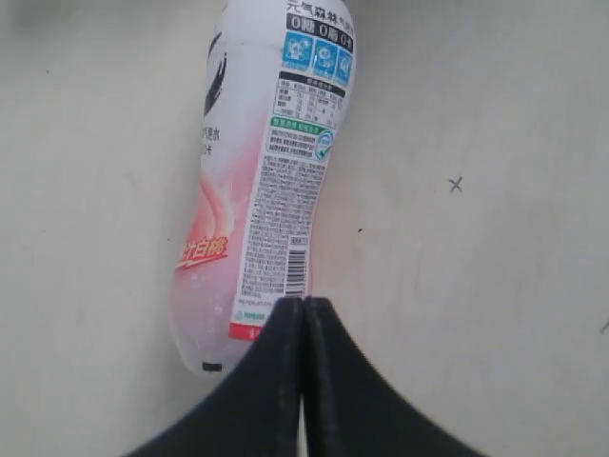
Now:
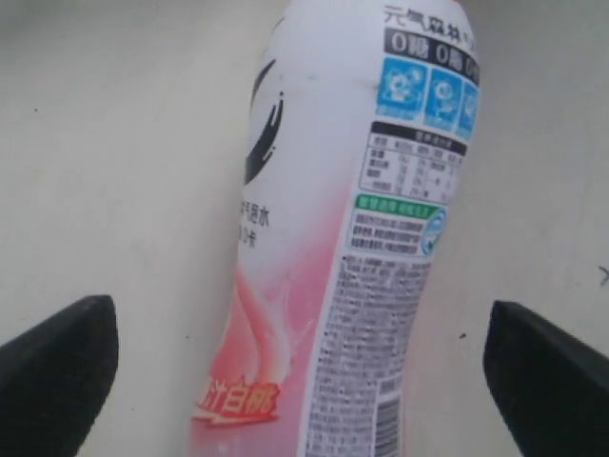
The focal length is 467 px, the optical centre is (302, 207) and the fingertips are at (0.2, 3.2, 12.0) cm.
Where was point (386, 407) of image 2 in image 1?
[295, 253]
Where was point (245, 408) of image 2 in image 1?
[207, 253]
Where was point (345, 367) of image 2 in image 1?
[268, 225]
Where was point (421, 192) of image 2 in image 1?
[312, 117]
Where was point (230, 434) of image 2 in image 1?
[198, 269]
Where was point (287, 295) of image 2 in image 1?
[232, 183]
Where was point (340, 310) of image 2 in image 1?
[263, 190]
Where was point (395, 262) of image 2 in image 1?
[297, 161]
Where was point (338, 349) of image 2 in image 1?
[263, 214]
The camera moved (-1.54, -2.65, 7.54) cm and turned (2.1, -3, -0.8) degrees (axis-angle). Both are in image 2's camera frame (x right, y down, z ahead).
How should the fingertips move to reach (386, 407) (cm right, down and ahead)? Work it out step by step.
Match in image 1: (295, 253)
Lens distortion: small
With the camera's turn undone = (295, 253) rotated by (-2.1, 3, 0.8) degrees = (319, 270)
Disparity in y = 270 - 407 = -137 px
Pixels from centre = 270 - 207 = 63 px
Depth = (focal length * move down - pixels from centre * move ahead) / disparity = (467 * (-2.65) - 63 * 7.54) / (-137) = (-1237.55 - 475.02) / (-137) = -1712.57 / (-137) = 12.5 cm
Right of the camera = (x - centre x) * depth / focal length = (386 - 302) * 12.5 / 467 = 2.2 cm
Down from the camera = (y - centre y) * depth / focal length = (407 - 207) * 12.5 / 467 = 5.4 cm
Offset = (right, down, depth) - fingertips = (2.2, 5.4, 12.5) - (0.2, 3.2, 12.0) = (2.0, 2.2, 0.5) cm
Would closing now pinch that exact spot? no
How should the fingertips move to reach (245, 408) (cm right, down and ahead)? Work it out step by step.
Match in image 1: (207, 253)
Lens distortion: small
With the camera's turn undone = (207, 253) rotated by (-2.1, 3, 0.8) degrees = (231, 269)
Disparity in y = 269 - 408 = -139 px
Pixels from centre = 269 - 207 = 62 px
Depth = (focal length * move down - pixels from centre * move ahead) / disparity = (467 * (-2.65) - 62 * 7.54) / (-139) = (-1237.55 - 467.48) / (-139) = -1705.03 / (-139) = 12.3 cm
Right of the camera = (x - centre x) * depth / focal length = (245 - 302) * 12.3 / 467 = -1.5 cm
Down from the camera = (y - centre y) * depth / focal length = (408 - 207) * 12.3 / 467 = 5.3 cm
Offset = (right, down, depth) - fingertips = (-1.5, 5.3, 12.3) - (0.2, 3.2, 12.0) = (-1.7, 2.1, 0.3) cm
Would closing now pinch that exact spot? no
